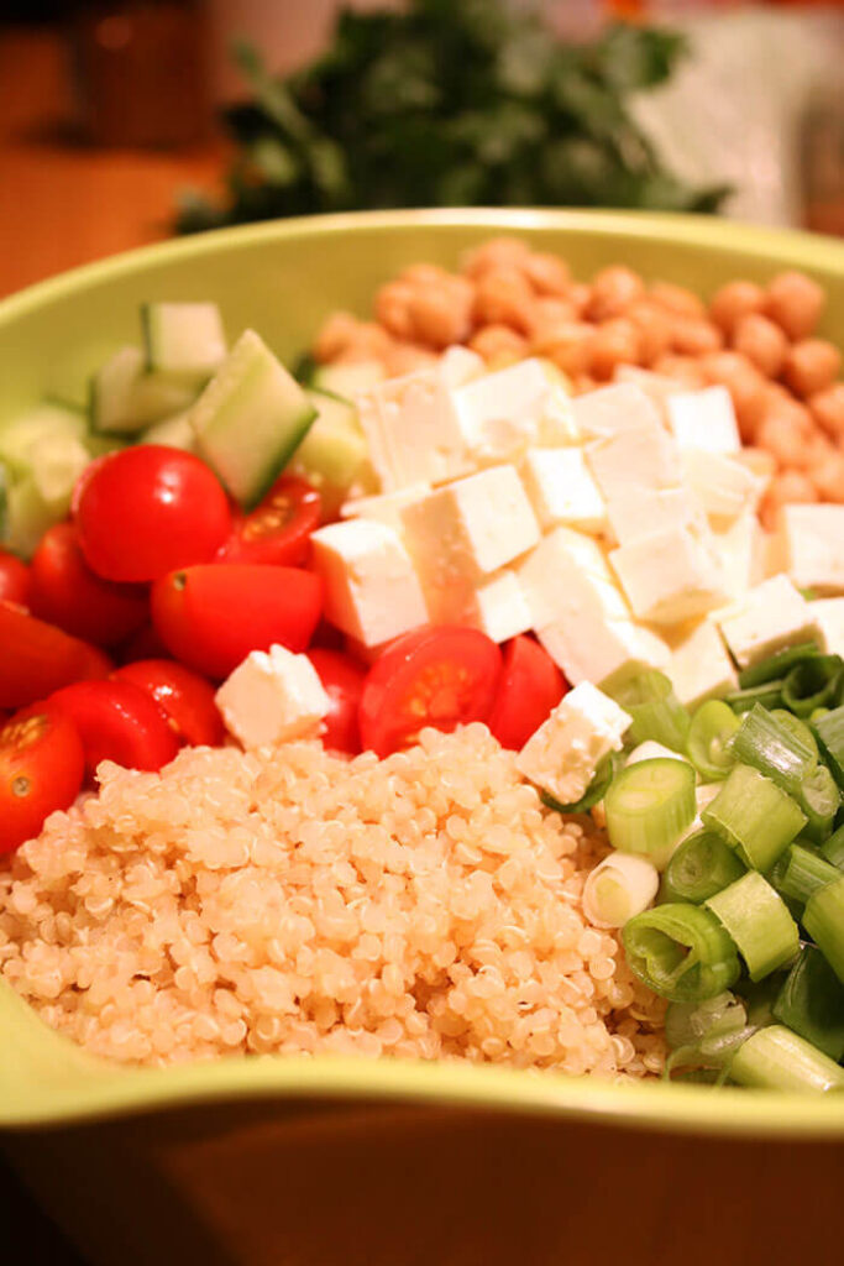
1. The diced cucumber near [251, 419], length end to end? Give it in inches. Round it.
1 in.
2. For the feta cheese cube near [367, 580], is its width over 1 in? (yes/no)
no
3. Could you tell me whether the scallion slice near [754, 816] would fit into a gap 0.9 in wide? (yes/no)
yes
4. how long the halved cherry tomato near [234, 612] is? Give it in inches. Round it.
Approximately 1 in.
